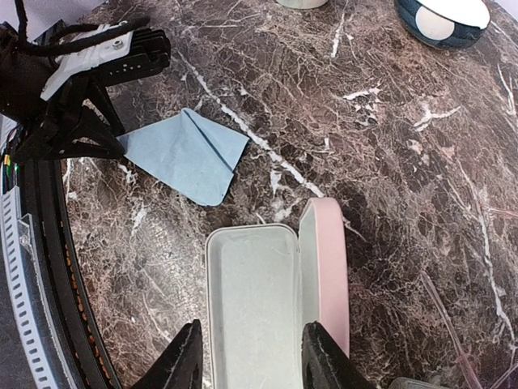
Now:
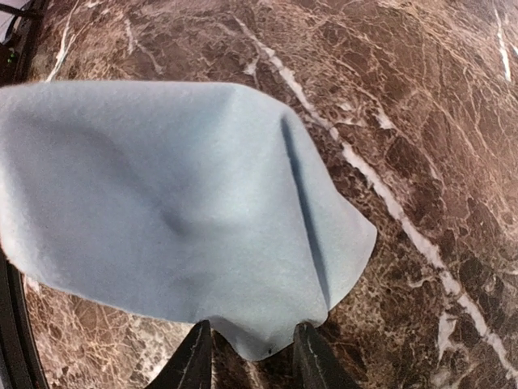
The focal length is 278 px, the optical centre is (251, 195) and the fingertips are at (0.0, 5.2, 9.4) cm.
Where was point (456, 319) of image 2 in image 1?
[280, 173]
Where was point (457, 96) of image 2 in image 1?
[288, 73]
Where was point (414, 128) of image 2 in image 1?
[258, 92]
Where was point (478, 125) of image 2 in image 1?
[299, 84]
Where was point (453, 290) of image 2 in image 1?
[277, 159]
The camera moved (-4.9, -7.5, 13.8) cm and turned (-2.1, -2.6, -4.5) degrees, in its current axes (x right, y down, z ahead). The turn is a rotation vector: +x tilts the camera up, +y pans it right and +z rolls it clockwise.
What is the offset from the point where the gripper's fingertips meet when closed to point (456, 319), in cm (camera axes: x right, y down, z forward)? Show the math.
Match in image 1: (280, 173)
Lens distortion: too large to triangulate
Depth ≈ 8.6 cm
Right of the camera ≈ 8.5 cm
Down from the camera ≈ 5.2 cm
Offset = (right, down, depth) - fingertips = (8.5, 5.2, 8.6) - (0.0, 5.2, 9.4) = (8.5, 0.0, -0.8) cm
Between the fingers? no
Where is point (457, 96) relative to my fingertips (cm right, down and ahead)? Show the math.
Match in image 1: (288, 73)
Lens distortion: too large to triangulate
Depth ≈ 11.1 cm
Right of the camera ≈ 10.8 cm
Down from the camera ≈ -5.1 cm
Offset = (right, down, depth) - fingertips = (10.8, -5.1, 11.1) - (0.0, 5.2, 9.4) = (10.8, -10.3, 1.7) cm
Between the fingers? no
